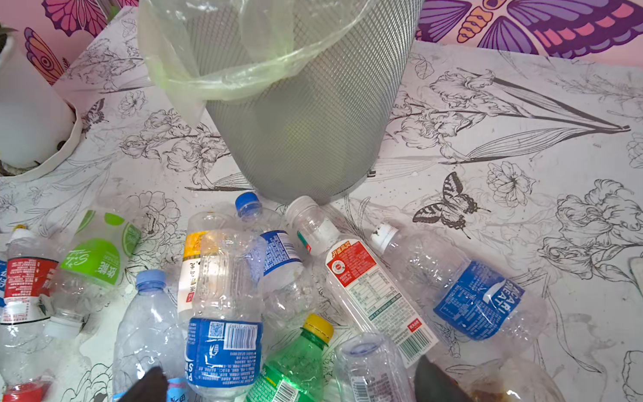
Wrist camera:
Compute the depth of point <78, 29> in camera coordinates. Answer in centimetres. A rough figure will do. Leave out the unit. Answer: 63
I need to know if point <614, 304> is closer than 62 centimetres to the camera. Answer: yes
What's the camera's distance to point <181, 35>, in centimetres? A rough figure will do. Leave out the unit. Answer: 19
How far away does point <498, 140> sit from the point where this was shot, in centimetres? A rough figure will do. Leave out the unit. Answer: 44
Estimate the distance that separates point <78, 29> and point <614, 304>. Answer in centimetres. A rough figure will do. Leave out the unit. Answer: 103
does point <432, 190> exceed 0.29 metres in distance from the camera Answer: yes
